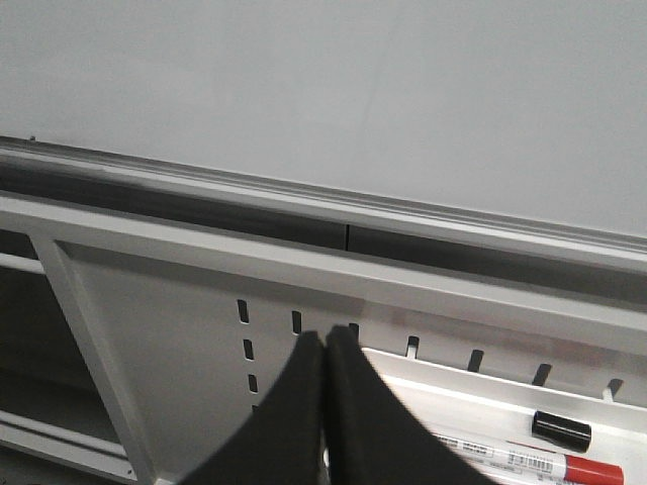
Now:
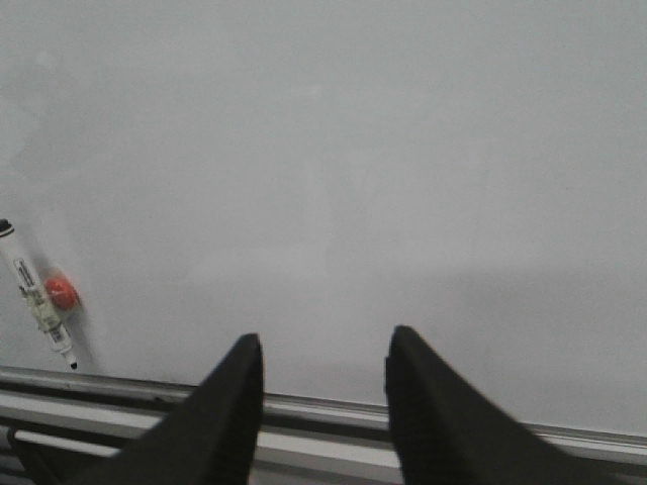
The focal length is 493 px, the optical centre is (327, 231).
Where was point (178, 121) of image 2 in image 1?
out of view
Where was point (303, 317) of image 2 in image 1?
[149, 35]
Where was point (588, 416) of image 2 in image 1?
[470, 198]
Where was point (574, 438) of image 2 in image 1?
[449, 222]
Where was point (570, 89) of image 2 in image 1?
out of view
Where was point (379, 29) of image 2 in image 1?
out of view
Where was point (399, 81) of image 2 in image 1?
out of view
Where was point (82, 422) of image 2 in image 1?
out of view
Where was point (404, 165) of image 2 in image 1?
out of view
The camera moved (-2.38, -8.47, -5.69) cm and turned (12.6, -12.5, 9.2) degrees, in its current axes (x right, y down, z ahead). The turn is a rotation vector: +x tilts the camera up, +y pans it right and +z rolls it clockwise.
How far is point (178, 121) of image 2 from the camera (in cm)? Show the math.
Same point in image 1: out of view, so can't triangulate
Depth by eye ≈ 28.8 cm
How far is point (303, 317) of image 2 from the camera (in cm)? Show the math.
Same point in image 1: (149, 35)
Lens distortion: small
Corrected for the turn = (149, 35) rotated by (-12.6, 12.5, -9.2) degrees = (252, 178)
Shift in y = 178 - 317 = -139 px
Pixels from centre = 178 - 231 = -53 px
Depth = (focal length × move down - pixels from centre × move ahead) / shift = (493 × (-8.47) - (-53) × (-5.69)) / (-139) = (-4175.71 - 301.57) / (-139) = -4477.28 / (-139) = 32.2 cm
